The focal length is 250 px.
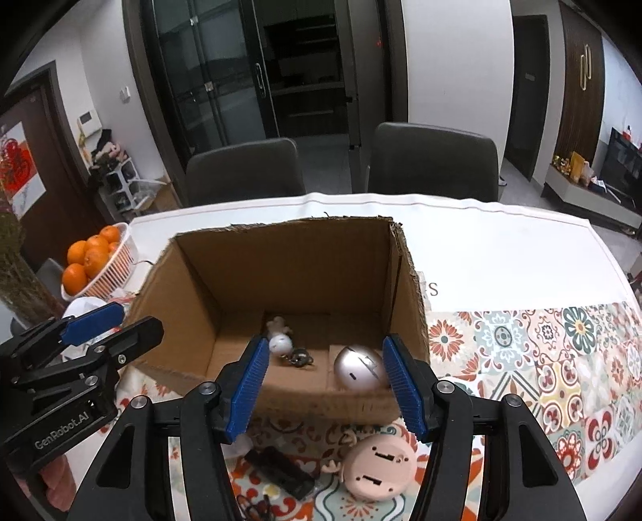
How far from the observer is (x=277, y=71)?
2272mm

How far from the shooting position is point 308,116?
2658 millimetres

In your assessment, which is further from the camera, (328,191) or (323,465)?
(328,191)

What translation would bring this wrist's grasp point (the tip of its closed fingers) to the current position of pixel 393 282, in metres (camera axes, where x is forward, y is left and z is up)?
(0.083, -0.060, 0.031)

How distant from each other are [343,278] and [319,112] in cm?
310.8

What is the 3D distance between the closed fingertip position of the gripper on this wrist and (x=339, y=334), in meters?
0.166

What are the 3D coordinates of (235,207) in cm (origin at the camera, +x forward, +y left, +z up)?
(54.7, 21.1, 16.4)

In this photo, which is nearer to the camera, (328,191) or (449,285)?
(449,285)

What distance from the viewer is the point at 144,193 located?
4.355 feet

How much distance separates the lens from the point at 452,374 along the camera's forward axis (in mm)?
243

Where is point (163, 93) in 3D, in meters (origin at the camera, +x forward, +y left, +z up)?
(1.002, 1.038, 1.173)

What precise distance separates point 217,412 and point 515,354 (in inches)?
13.23

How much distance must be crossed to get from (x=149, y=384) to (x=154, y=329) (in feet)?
0.828

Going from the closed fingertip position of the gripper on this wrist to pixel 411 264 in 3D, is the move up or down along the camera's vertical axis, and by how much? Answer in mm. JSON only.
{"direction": "up", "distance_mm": 45}

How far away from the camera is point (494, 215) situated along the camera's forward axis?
1.394 feet

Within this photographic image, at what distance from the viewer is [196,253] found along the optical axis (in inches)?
9.68

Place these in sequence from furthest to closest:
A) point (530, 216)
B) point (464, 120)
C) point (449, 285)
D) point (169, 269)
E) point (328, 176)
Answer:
point (328, 176), point (464, 120), point (530, 216), point (449, 285), point (169, 269)

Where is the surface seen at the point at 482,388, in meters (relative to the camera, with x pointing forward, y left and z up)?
(0.223, -0.184, -0.131)

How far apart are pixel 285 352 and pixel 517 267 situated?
0.392m

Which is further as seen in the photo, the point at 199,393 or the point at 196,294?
the point at 196,294

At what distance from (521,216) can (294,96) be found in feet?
9.971

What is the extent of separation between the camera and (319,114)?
2.629 meters

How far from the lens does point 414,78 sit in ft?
2.709

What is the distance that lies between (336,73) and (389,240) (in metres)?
3.190

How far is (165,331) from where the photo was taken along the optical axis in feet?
0.680

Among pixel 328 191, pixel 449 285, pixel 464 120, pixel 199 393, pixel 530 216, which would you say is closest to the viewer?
pixel 199 393

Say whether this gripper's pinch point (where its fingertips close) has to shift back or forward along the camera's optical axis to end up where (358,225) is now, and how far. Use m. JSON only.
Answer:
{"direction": "forward", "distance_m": 0.078}
